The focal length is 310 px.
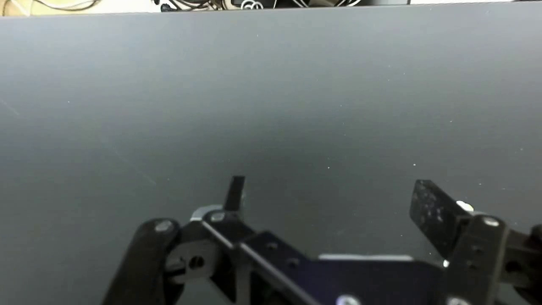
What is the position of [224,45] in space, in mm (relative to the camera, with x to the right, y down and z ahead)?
(-63, -142, 407)

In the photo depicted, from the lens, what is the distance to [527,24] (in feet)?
1.26

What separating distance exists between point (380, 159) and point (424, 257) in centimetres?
18.0

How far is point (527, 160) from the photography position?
43.6cm

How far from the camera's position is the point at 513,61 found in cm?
39.9

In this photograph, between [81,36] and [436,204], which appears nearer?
[436,204]

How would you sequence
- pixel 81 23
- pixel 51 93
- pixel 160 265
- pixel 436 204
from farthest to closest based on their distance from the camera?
pixel 51 93
pixel 81 23
pixel 436 204
pixel 160 265

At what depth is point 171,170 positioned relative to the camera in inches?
18.17

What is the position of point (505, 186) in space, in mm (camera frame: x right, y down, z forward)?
(336, 46, 448)

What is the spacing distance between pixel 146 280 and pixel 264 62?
1.194 feet

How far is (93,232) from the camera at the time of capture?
1.625ft

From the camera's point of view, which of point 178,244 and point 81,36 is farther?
point 81,36

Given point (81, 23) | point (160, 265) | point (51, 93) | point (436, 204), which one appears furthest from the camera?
point (51, 93)

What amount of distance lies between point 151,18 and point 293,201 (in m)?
0.32

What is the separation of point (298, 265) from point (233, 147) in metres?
0.37

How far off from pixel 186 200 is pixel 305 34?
0.29 m

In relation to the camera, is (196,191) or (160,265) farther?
(196,191)

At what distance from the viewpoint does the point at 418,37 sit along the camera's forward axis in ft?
1.29

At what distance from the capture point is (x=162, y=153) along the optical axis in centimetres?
45.4

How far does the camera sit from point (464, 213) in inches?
5.07

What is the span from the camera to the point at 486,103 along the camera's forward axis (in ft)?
1.36

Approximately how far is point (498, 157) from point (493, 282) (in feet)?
1.46

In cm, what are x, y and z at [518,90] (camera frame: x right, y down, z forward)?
(32.3, -8.3, 40.9)
